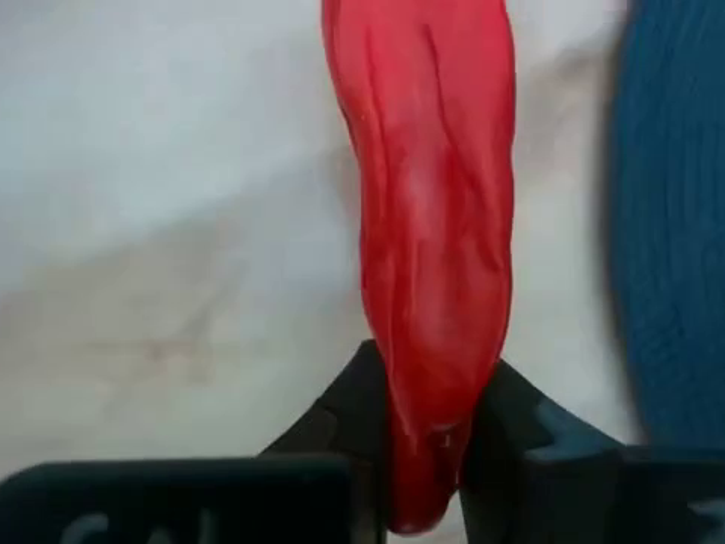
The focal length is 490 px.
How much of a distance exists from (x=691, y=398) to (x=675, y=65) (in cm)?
9.4

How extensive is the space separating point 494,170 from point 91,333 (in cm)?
10.8

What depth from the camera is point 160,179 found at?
0.131 m

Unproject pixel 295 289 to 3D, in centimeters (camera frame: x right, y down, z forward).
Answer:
(-1.8, 0.5, 13.1)

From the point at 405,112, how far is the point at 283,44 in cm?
7.2

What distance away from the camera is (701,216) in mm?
136

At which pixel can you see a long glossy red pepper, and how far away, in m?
(429, 244), 0.082 m

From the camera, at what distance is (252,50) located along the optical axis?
0.136m

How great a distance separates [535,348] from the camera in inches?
5.22

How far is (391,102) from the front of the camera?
82 mm

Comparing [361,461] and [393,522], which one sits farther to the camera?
[393,522]

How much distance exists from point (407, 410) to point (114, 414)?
0.277 ft

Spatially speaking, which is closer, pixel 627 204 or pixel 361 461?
pixel 361 461

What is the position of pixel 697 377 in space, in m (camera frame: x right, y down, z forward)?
(0.092, 0.029, 0.132)

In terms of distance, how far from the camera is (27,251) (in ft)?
0.419

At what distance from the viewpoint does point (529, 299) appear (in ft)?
0.438

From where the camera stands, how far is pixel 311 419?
69 millimetres

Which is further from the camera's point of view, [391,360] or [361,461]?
[391,360]
